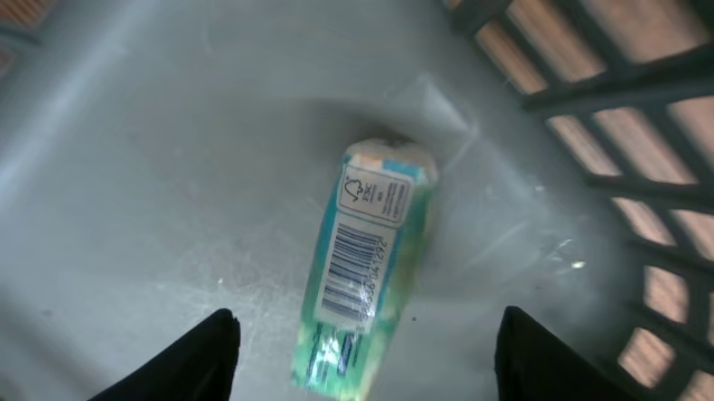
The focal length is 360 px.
Query: Say the depth of the spot at (480, 329). Reply in plain English.
Result: I'd estimate 15.5 centimetres.
Query: Does the spot at (392, 90) lie beyond 7 centimetres of the camera? True or false?
Result: true
Query: What is the depth value of the spot at (418, 38)? Reply in plain English.
Result: About 12.9 centimetres from the camera.
Query: How far into the scene is the spot at (647, 153), counting from the camera? Reply in plain English.
Result: Estimated at 8.6 centimetres.
Query: What's the distance between the spot at (104, 368) and the spot at (480, 329)? Reply in plain English.
Result: That's roughly 17.8 centimetres.
Query: distance camera the spot at (484, 359)
Reply in plain English.
Result: 15.7 centimetres or so.
